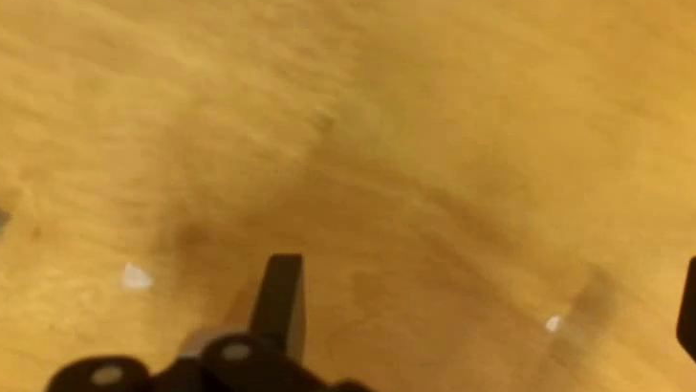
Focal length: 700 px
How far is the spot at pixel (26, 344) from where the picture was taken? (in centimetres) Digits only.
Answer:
18.0
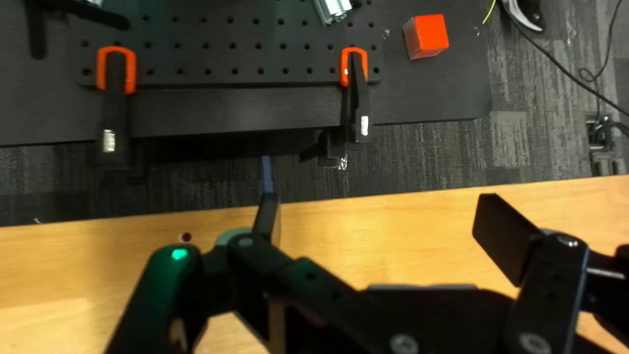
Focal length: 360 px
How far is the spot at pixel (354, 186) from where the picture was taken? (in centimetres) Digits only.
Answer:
124.6
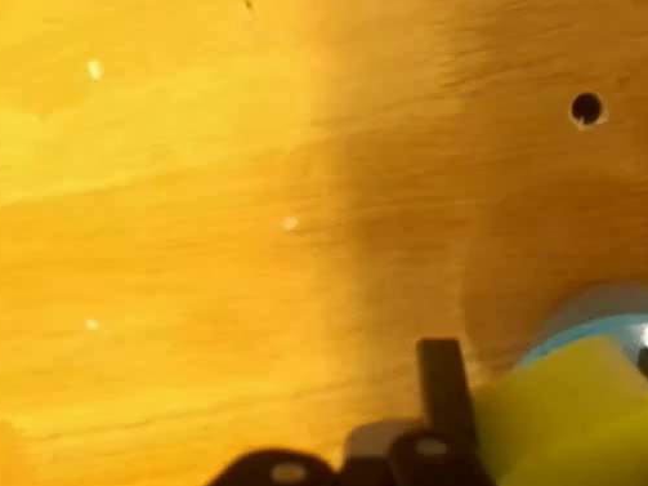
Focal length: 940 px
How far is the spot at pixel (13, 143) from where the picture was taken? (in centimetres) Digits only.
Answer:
37.9
